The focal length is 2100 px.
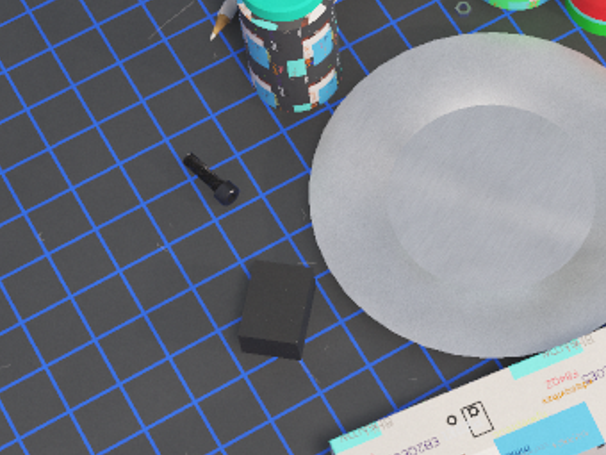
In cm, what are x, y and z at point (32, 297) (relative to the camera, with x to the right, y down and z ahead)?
(-17.9, 4.6, 140.2)

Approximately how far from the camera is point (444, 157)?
1421mm

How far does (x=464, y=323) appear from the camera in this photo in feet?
4.45

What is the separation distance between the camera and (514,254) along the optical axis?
54.53 inches

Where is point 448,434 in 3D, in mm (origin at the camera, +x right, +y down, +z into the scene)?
(87, 124, 1265)

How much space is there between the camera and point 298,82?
1.41m

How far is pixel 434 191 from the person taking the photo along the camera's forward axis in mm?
1410

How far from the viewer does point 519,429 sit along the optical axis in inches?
49.73

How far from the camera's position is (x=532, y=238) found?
4.558ft

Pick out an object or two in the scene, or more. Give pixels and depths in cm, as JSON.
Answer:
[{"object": "jar", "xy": [289, 24], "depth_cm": 134.7}]

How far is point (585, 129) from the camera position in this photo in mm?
1419
